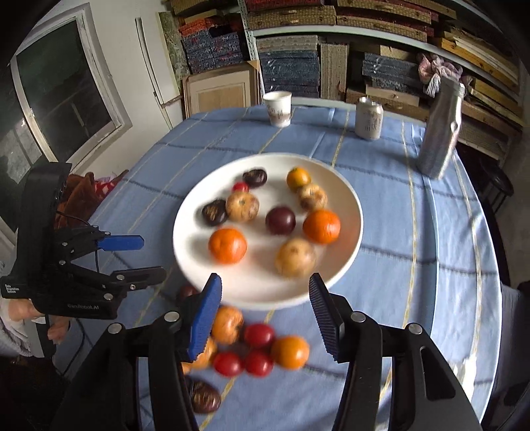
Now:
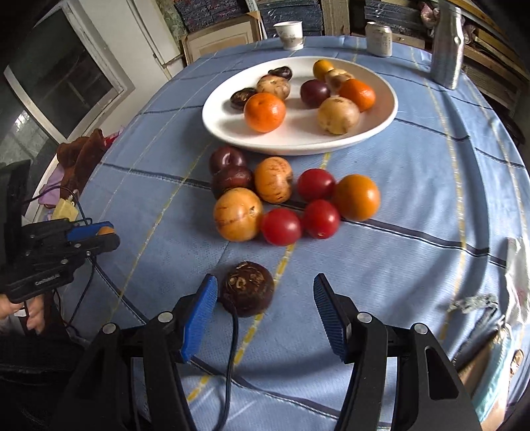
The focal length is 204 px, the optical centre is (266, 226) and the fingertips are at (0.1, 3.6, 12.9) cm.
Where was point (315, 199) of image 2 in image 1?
[256, 349]
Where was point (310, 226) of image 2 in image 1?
[250, 366]
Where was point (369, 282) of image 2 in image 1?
[292, 406]
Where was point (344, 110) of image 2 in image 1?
[299, 263]
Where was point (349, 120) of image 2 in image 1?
[302, 271]
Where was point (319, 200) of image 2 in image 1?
[258, 351]
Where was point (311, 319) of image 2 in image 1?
[246, 423]
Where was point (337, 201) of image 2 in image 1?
[273, 353]
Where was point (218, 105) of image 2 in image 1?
[191, 214]
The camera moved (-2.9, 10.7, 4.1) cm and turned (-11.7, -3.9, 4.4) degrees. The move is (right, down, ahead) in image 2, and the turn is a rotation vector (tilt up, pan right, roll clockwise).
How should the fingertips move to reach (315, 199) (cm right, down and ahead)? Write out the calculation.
Same point in image 1: (256, 349)
Lens distortion: too large to triangulate
Depth by eye ≈ 16.0 cm
Right of the camera ≈ 4.0 cm
Down from the camera ≈ -2.2 cm
From the fingertips = (right, down, depth) − fingertips = (4.0, -2.2, 16.0) − (0.1, 3.6, 12.9) = (3.9, -5.8, 3.1) cm
If I closed now, would that point be between the fingertips? no
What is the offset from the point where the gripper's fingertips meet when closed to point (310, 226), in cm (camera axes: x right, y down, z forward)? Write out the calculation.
Same point in image 1: (250, 366)
Lens distortion: too large to triangulate
Depth by eye ≈ 15.1 cm
Right of the camera = (x − centre x) × depth ÷ focal length = (310 − 266) × 15.1 ÷ 204 = 3.3 cm
Down from the camera = (y − centre y) × depth ÷ focal length = (226 − 226) × 15.1 ÷ 204 = 0.0 cm
From the fingertips = (right, down, depth) − fingertips = (3.3, 0.0, 15.1) − (0.1, 3.6, 12.9) = (3.2, -3.6, 2.2) cm
If I closed now, would that point be between the fingertips? no
